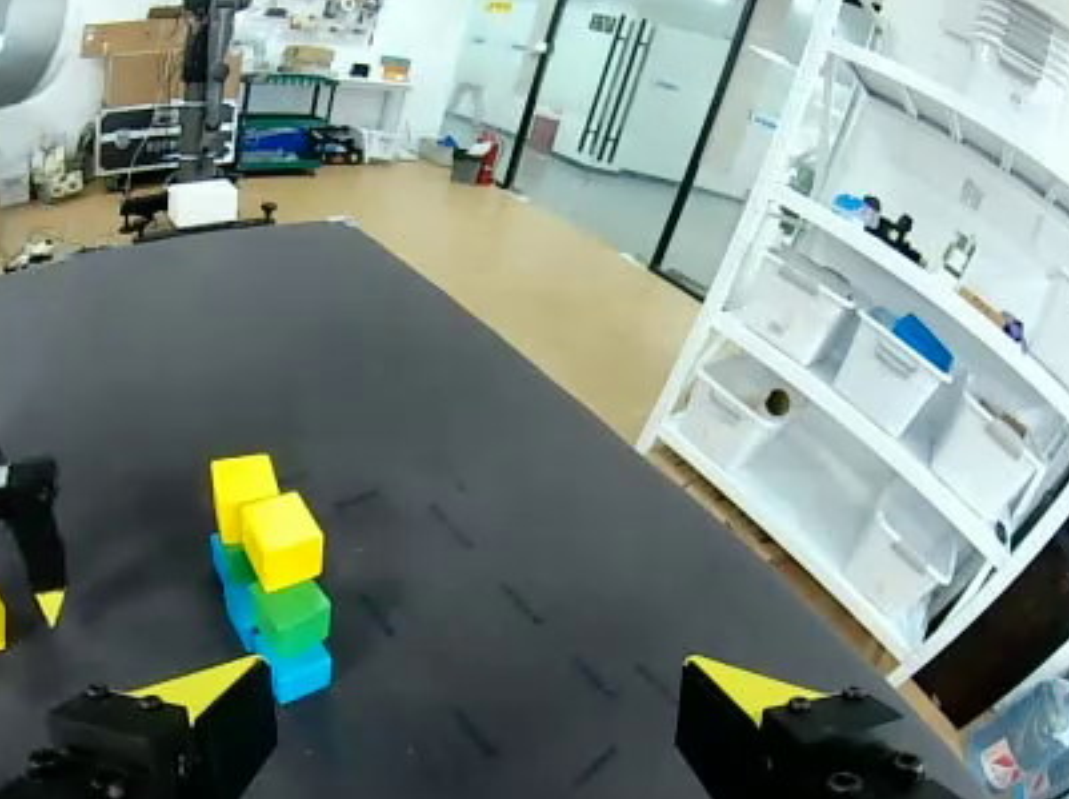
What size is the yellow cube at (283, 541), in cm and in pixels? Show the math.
Physical size ~ 4.1 cm
Opposite edges: (269, 498), (297, 582)
Size in pixels = sqrt((297 - 269)**2 + (582 - 498)**2) = 89 px
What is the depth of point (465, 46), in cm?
361.3
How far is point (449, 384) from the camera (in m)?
0.52
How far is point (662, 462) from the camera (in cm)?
177.8
